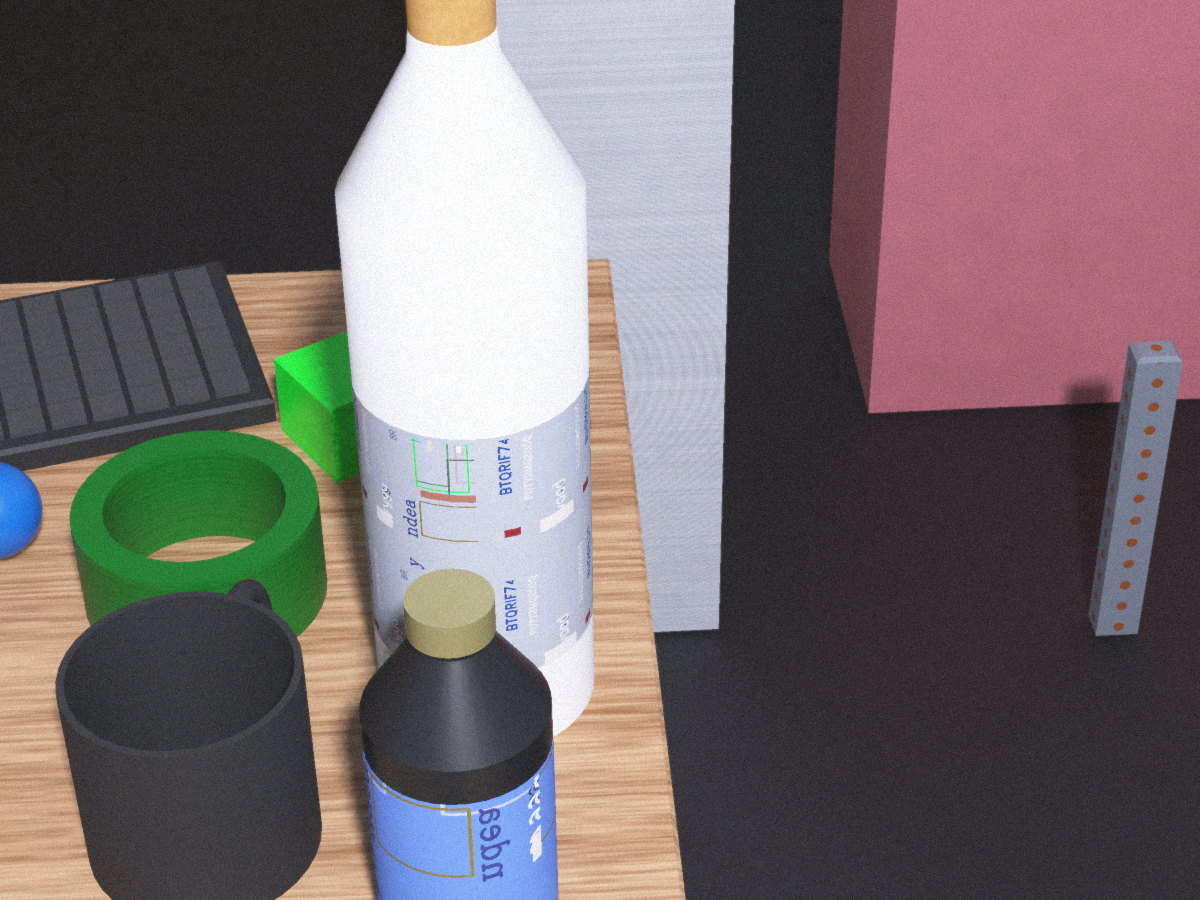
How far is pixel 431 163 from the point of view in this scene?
0.792 meters

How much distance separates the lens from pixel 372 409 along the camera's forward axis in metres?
0.855

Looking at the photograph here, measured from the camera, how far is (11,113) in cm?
319.6

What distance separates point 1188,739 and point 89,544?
1.471 meters

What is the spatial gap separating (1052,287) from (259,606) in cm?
177.9

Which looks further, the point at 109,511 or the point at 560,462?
the point at 109,511

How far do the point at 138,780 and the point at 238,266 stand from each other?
2.104 m

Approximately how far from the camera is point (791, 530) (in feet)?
8.076

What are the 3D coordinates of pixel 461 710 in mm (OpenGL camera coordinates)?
(-45, -85, -776)

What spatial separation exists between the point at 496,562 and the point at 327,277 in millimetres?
376

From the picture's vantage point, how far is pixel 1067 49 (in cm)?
236.3

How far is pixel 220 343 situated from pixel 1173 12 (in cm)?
147.1

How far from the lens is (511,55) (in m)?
1.944

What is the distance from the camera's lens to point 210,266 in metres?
1.199

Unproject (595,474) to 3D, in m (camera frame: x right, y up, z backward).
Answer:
(-0.002, -0.011, -1.080)

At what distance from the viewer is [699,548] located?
227.0cm

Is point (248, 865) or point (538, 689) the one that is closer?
point (538, 689)

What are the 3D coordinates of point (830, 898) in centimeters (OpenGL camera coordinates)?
(20.0, -38.9, -205.5)

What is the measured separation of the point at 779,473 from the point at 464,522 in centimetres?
169.2

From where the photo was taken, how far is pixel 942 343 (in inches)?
101.12

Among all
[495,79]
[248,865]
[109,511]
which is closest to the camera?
[495,79]

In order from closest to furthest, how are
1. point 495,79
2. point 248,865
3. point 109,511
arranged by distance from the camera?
1. point 495,79
2. point 248,865
3. point 109,511

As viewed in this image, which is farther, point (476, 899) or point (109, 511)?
point (109, 511)
